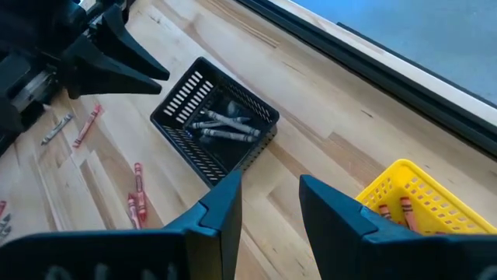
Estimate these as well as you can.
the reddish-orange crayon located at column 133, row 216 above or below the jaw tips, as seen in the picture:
Below.
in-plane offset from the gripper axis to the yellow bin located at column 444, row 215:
Right by 16 cm; down by 8 cm.
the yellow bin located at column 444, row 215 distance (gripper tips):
20 cm.
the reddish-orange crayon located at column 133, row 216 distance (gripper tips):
34 cm.
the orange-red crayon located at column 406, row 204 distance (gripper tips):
20 cm.
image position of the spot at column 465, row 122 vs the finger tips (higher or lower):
Higher.
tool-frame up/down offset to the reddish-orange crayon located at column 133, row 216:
Down by 18 cm.
